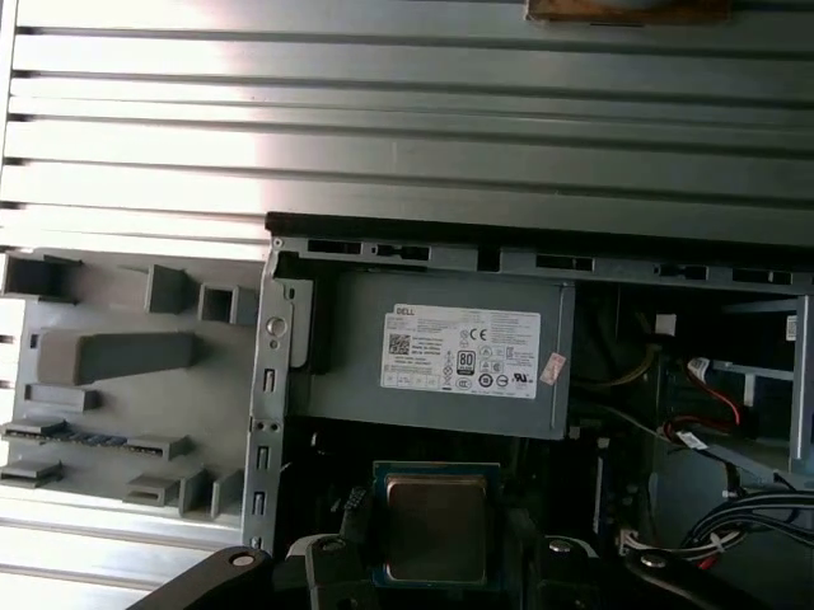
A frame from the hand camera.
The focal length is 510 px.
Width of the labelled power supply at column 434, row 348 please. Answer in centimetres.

approximately 8.0 centimetres

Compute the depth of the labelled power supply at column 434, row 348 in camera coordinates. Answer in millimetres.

approximately 255 millimetres

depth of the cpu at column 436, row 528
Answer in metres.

approximately 0.149 metres

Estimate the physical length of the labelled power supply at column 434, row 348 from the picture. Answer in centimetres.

approximately 12.8 centimetres

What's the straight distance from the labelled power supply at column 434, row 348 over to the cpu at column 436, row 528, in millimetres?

approximately 116 millimetres

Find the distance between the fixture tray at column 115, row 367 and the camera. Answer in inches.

approximately 12.6 inches

